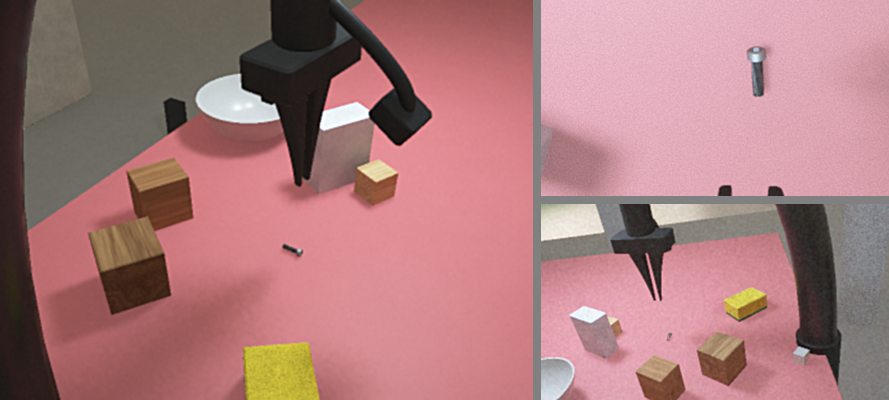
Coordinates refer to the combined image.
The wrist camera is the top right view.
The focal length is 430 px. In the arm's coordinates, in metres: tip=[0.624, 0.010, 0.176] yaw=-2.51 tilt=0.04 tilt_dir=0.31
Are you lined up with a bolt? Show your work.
Bolt: pixel (757, 68)
Where the gripper would land: (746, 57)
Gap right in the picture: about 0.005 m
Gap up in the picture: about -0.003 m
Picture right, in the arm's axes = (cos(yaw), sin(yaw)) = (cos(-2.51), sin(-2.51)) = (-0.807, -0.590)
Picture up, in the arm's axes = (-sin(yaw), cos(yaw)) = (0.590, -0.807)
Move = gap right * picture right + gap up * picture up = 0.005 * (-0.807, -0.590) + (-0.003) * (0.590, -0.807) = (-0.006, -0.001) m
Goal = tip + move = (0.624, 0.010) + (-0.006, -0.001) = (0.618, 0.009) m
Length of the move = sqrt((-0.006)^2 + (-0.001)^2) = 0.006 m
Lined up (within 0.02 m)? 0.006 < 0.02, so yes
